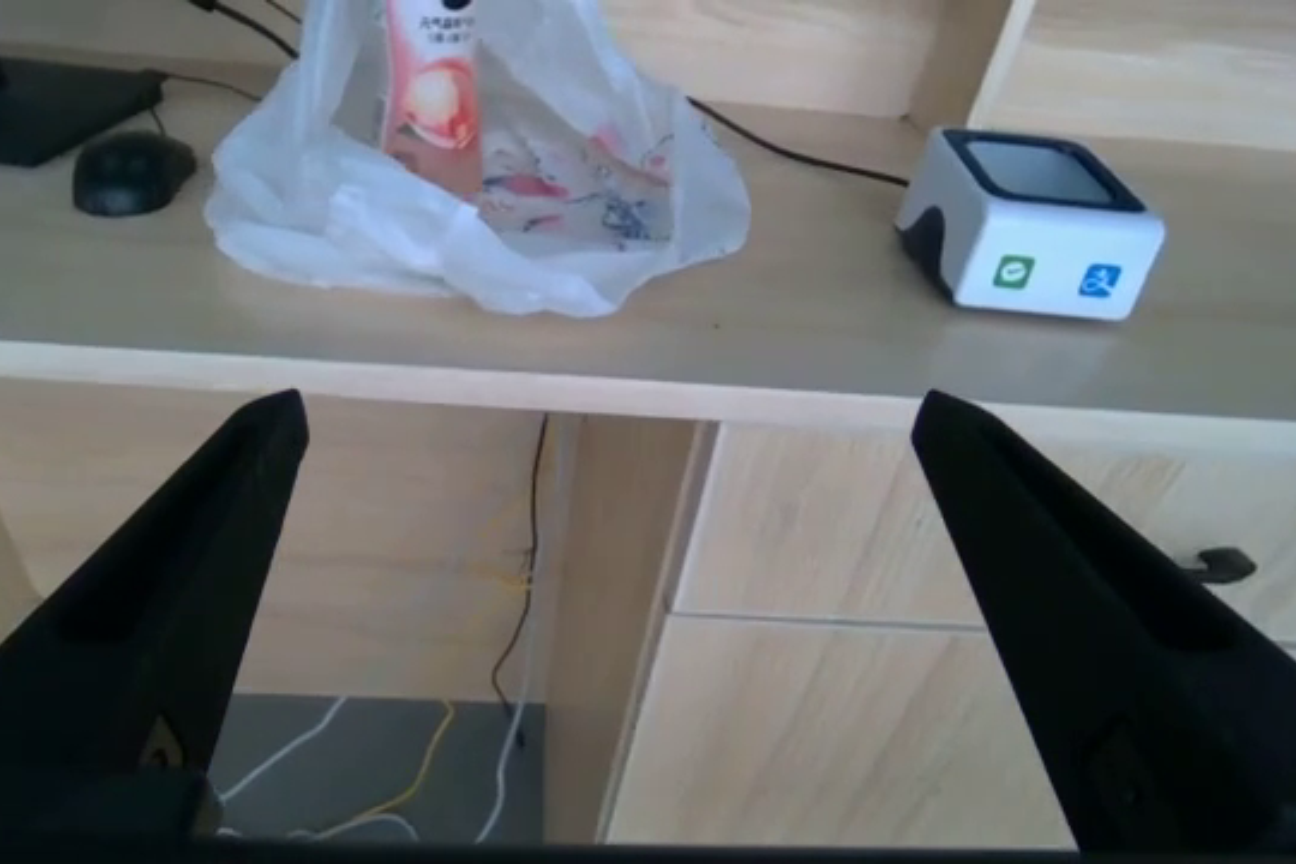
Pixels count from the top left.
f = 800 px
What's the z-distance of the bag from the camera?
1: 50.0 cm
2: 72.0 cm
1
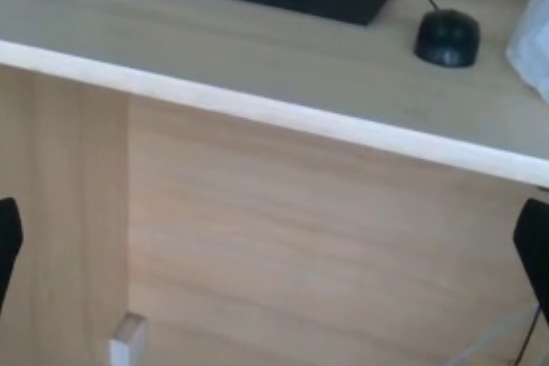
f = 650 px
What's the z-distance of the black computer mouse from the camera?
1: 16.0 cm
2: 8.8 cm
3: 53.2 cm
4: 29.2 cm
3
